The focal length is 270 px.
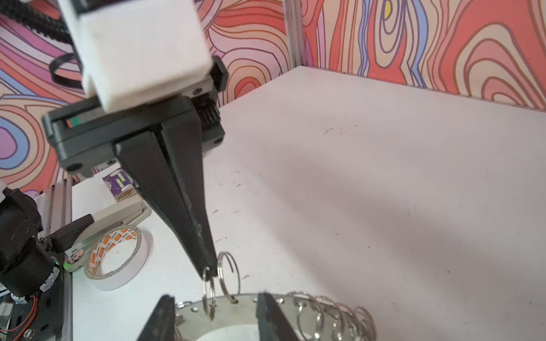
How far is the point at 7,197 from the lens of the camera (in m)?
0.296

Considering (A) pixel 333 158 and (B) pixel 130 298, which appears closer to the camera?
(B) pixel 130 298

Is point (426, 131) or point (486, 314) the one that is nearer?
point (486, 314)

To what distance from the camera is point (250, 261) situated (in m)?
0.361

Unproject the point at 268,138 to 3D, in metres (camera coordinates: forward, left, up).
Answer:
(0.576, 0.015, 0.064)

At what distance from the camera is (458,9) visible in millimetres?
538

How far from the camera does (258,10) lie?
74.0 centimetres

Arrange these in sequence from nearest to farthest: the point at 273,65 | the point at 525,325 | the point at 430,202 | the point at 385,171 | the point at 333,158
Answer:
1. the point at 525,325
2. the point at 430,202
3. the point at 385,171
4. the point at 333,158
5. the point at 273,65

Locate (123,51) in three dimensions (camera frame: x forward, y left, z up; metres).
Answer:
(0.059, 0.036, 0.027)

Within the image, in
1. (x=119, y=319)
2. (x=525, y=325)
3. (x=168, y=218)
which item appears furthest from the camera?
(x=119, y=319)

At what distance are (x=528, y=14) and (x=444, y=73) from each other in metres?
0.134

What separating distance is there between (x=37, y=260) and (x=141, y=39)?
435 mm

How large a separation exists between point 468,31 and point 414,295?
0.456 meters

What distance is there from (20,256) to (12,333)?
88mm

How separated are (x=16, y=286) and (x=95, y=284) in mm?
107

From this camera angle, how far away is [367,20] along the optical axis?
0.669 metres

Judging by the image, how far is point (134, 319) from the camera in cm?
31.7

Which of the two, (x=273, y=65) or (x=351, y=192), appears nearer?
(x=351, y=192)

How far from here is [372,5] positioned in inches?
25.27

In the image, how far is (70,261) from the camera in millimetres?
384

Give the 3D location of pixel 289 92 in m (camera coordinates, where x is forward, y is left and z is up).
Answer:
(0.726, -0.035, 0.192)

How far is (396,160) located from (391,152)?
22 millimetres

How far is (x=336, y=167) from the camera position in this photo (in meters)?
0.474
